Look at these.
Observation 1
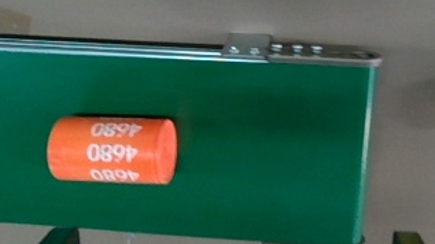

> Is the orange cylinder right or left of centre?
Left
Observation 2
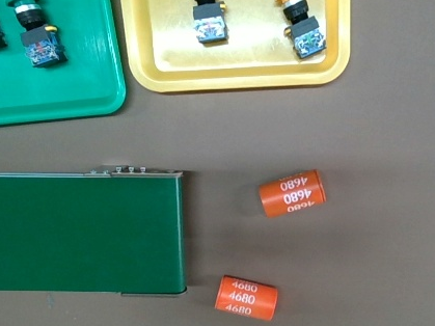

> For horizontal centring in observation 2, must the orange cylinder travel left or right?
Left
